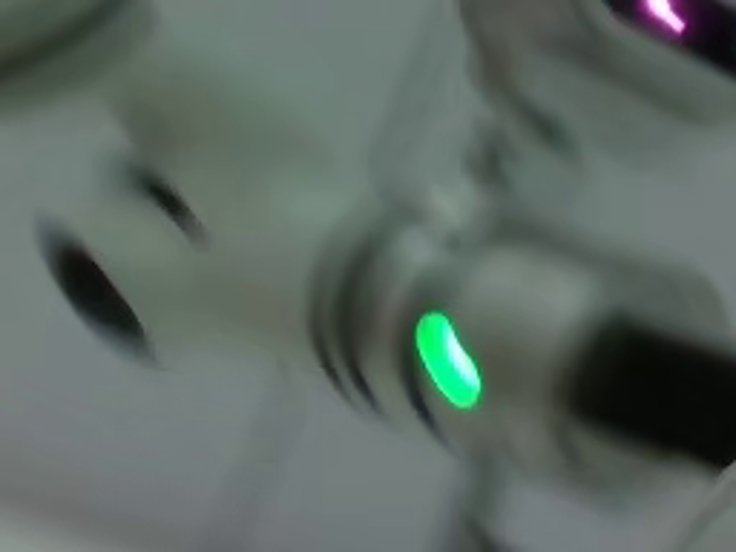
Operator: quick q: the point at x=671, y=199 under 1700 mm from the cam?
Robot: Yes
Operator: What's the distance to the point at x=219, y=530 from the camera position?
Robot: About 78.0 cm
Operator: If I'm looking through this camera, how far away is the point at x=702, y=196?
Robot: About 76.7 cm
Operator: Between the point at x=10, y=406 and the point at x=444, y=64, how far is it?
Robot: About 23.9 cm
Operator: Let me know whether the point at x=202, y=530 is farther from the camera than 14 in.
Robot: Yes
